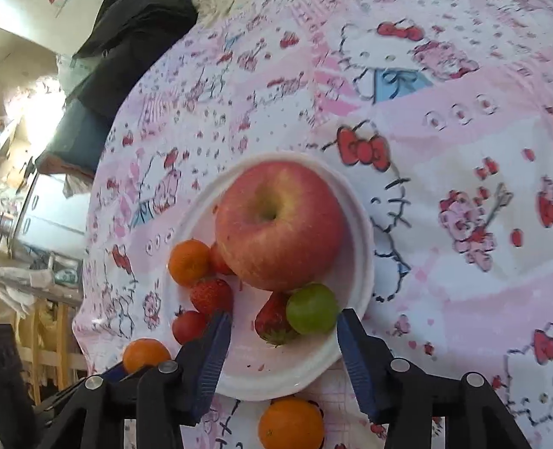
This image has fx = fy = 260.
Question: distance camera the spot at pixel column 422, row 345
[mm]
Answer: ~117 mm

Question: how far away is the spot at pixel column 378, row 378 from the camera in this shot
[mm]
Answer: ~67 mm

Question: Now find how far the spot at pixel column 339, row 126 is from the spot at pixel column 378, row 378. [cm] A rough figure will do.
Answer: ~18 cm

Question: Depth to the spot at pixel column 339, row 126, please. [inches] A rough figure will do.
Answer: ~8 in

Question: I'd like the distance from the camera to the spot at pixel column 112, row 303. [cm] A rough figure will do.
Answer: ~32 cm

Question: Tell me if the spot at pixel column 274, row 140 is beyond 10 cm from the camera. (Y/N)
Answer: Y

